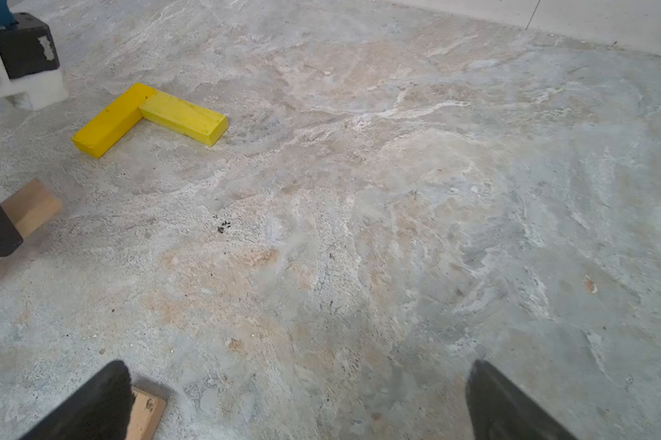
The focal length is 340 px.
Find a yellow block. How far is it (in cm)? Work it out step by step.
Position in the image: (101, 132)
Opposite edges: (83, 150), (150, 87)
Span in pixels = √((150 - 83)² + (150 - 87)²) = 92 px
Actual span ≈ 9.0 cm
Distance = focal length · actual span / span in pixels = 340 · 9.0 / 92 = 33.3 cm
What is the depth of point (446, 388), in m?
0.20
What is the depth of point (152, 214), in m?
0.29
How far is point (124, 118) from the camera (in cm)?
34.1
